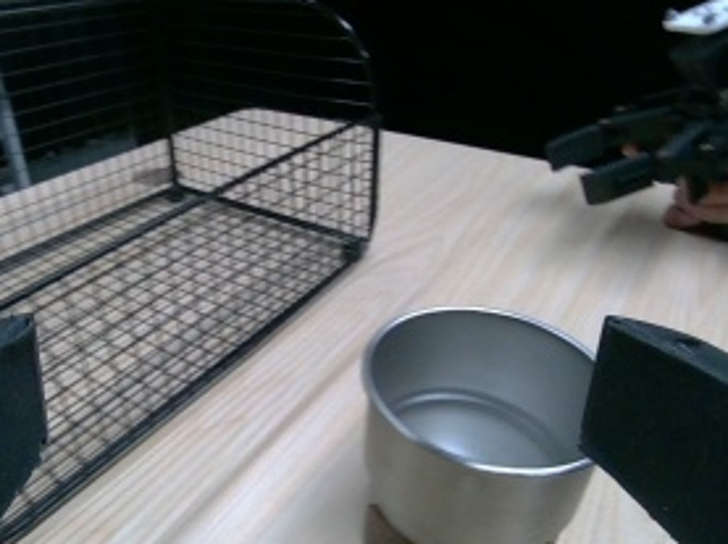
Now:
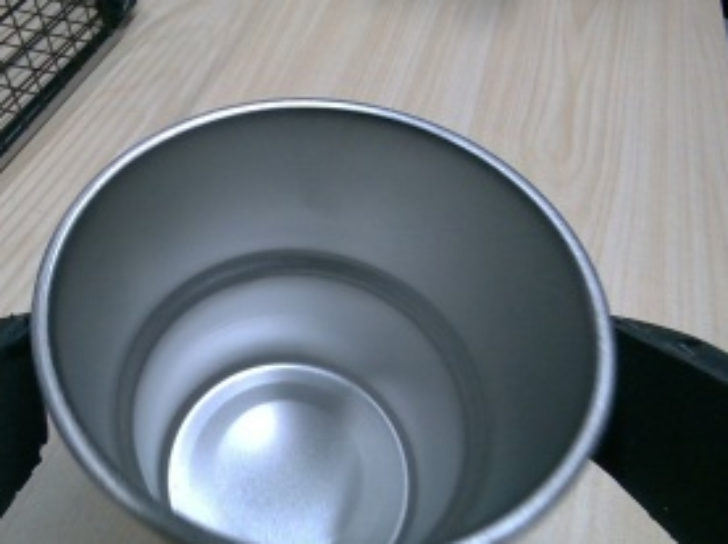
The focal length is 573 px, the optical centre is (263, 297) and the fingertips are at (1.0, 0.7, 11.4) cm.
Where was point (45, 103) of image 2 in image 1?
[304, 301]
